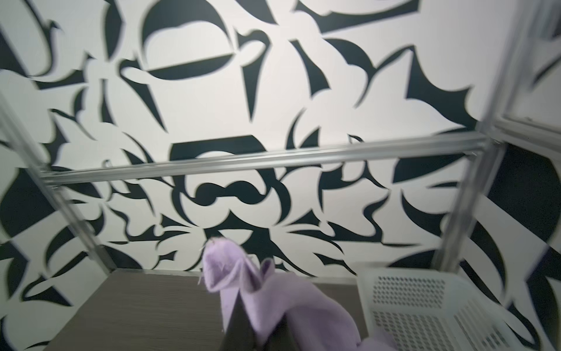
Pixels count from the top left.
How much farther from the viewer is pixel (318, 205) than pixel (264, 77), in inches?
5.2 in

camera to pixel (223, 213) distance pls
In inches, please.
24.7 in

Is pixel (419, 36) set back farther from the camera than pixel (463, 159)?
no

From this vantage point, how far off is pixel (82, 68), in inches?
18.6 in

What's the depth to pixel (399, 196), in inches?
19.7 in

